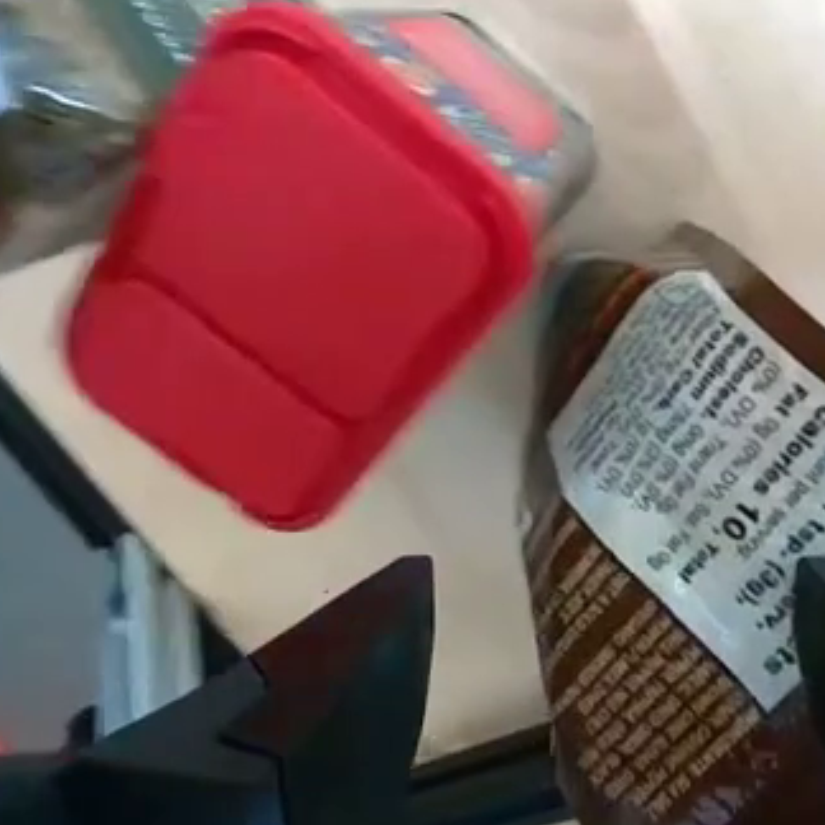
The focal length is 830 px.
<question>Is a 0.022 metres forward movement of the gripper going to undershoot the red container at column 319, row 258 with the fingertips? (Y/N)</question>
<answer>N</answer>
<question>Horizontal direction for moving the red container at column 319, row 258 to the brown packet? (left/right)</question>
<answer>right</answer>
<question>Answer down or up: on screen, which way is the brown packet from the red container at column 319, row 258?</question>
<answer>down</answer>
